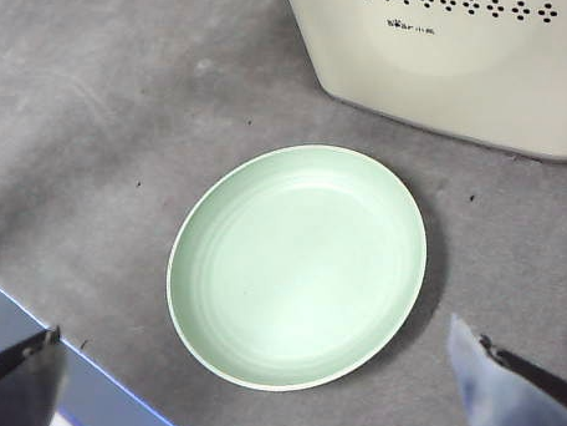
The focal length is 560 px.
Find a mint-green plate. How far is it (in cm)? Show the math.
Pixel: (296, 265)
Edge pixels: (201, 362), (391, 172)
Size in the image = √((391 − 201)² + (362 − 172)²) = 269 px
Physical size ≈ 19.5 cm
Distance from the camera = focal length × physical size / size in the image = 560 × 19.5 / 269 = 40.6 cm
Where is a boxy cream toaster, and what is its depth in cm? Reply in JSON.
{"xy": [511, 45], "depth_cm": 31.7}
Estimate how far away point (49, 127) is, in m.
0.623
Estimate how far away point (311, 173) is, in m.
0.456
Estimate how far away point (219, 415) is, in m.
0.400
